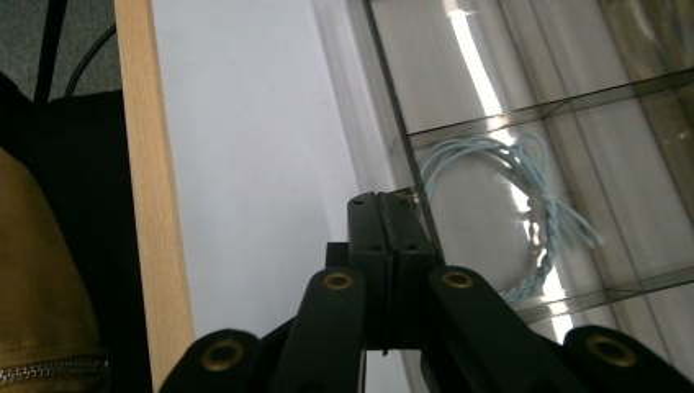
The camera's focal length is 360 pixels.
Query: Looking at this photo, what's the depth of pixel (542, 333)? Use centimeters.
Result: about 13.4 centimetres
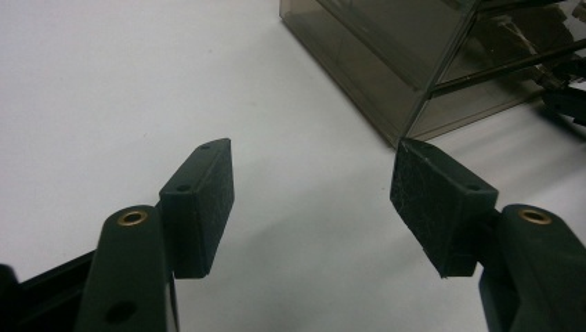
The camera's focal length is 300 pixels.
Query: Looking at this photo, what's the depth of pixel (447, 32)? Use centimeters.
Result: about 10.4 centimetres
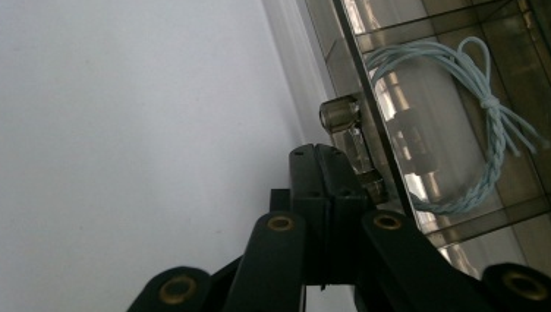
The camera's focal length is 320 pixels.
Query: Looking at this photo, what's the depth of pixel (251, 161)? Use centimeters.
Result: about 11.4 centimetres
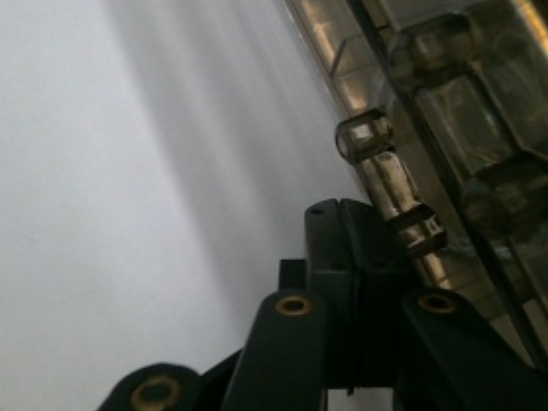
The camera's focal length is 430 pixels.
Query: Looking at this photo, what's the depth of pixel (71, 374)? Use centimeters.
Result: about 10.1 centimetres
